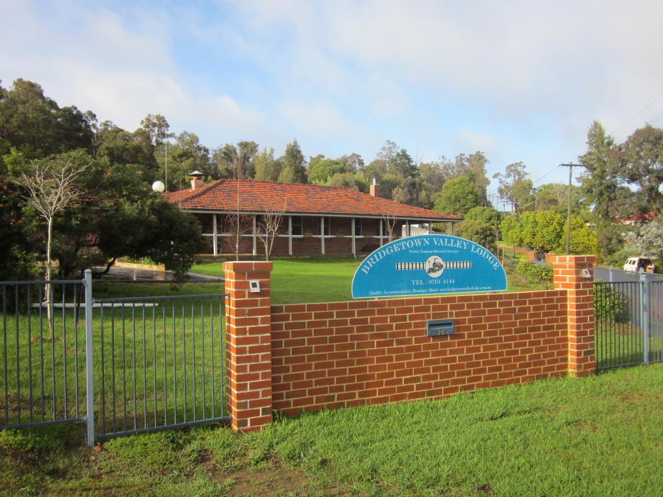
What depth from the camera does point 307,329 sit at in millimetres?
5105

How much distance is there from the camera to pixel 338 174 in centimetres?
6334

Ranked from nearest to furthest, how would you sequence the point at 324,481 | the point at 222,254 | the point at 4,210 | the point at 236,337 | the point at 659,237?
1. the point at 324,481
2. the point at 236,337
3. the point at 4,210
4. the point at 222,254
5. the point at 659,237

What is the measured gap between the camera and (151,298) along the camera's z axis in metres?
3.97

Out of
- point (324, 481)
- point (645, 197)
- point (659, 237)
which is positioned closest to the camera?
point (324, 481)

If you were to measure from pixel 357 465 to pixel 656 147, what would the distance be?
48275 mm

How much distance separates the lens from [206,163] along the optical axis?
5288 cm

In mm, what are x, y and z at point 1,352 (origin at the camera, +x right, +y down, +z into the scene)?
(-4113, 1293, 6746)

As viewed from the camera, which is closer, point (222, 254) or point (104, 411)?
point (104, 411)

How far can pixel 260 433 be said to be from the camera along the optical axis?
4.61 meters

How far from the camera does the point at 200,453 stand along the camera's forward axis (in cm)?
430

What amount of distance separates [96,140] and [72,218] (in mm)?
37159

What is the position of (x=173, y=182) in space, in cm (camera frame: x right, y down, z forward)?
(-1240, -519, 4250)

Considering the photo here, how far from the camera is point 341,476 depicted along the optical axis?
3.83m

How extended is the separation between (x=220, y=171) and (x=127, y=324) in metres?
44.5

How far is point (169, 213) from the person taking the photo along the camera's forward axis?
1263cm

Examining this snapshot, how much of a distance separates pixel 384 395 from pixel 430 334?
0.78 metres

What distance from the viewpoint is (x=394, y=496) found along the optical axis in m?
3.56

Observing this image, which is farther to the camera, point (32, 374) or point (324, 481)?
point (32, 374)

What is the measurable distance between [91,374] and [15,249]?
716cm

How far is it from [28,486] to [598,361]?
263 inches

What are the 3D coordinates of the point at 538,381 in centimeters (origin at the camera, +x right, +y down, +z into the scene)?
(239, 153, 623)

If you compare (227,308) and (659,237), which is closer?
(227,308)
